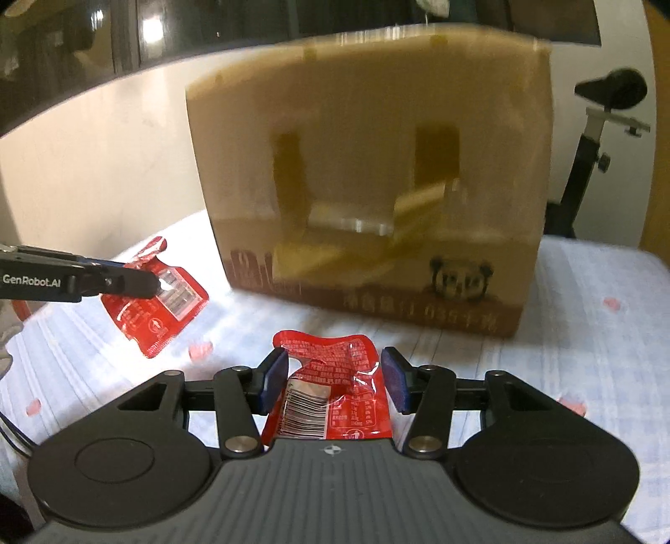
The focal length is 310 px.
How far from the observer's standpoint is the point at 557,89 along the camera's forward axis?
0.76 metres

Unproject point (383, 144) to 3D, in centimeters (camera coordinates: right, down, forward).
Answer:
(3.3, -8.4, 18.7)

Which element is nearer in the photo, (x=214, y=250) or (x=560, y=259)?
(x=560, y=259)

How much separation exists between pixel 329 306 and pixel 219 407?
214mm

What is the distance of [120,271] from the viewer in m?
0.17

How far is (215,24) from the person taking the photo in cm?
95.0

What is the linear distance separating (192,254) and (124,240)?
0.83m

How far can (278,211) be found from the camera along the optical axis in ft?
0.83

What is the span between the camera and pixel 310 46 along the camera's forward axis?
0.17 metres

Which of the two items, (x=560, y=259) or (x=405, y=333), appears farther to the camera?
(x=560, y=259)

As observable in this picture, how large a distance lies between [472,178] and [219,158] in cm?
20.9

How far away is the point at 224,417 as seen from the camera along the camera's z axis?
0.07m

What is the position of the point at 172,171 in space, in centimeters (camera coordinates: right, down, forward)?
(-59.4, -38.6, 101.1)

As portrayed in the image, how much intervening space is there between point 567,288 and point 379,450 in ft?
1.02

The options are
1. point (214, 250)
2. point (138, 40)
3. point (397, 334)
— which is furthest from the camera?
point (138, 40)

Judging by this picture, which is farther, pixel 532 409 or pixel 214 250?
pixel 214 250

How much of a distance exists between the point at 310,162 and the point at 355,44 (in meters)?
0.09

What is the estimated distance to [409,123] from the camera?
17.2 centimetres

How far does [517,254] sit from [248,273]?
246mm

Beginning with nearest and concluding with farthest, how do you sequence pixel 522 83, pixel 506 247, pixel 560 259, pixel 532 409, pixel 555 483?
pixel 555 483 → pixel 532 409 → pixel 522 83 → pixel 506 247 → pixel 560 259

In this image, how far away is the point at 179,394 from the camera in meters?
0.07

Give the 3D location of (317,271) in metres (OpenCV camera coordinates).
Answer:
(-0.010, -0.002, 0.207)

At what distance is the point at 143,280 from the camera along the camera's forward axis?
18.3 centimetres
